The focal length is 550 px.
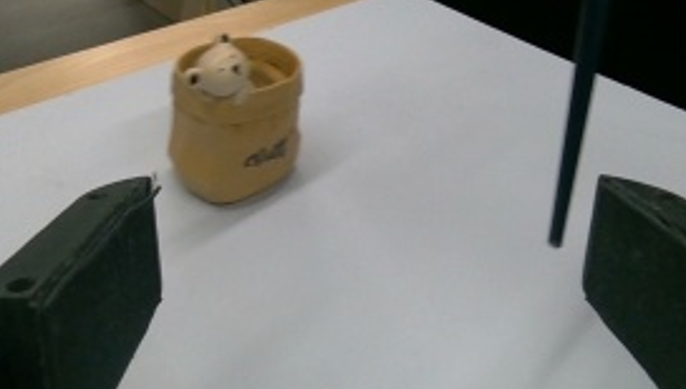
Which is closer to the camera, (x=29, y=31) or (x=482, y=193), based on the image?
(x=482, y=193)

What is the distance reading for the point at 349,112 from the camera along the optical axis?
1.413 feet

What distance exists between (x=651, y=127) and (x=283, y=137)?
0.32 metres

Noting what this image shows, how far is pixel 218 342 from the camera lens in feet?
0.88

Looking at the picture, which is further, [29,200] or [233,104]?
[29,200]

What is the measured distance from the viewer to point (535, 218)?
14.18 inches

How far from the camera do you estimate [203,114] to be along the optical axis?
0.974ft

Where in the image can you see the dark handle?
(576, 109)

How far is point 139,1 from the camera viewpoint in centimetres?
193.1

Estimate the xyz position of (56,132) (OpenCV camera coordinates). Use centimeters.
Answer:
(-20.1, -4.3, 37.2)

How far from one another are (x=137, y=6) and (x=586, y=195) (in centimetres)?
188.3

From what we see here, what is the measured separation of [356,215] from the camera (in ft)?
1.13

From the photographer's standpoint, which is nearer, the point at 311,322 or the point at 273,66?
the point at 311,322

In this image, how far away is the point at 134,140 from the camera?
37.5cm

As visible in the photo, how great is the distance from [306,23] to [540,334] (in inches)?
14.92

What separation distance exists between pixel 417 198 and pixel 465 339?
10.6 cm

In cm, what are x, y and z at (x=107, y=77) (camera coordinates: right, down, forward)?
(-20.8, -10.3, 46.7)

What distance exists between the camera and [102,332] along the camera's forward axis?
75mm
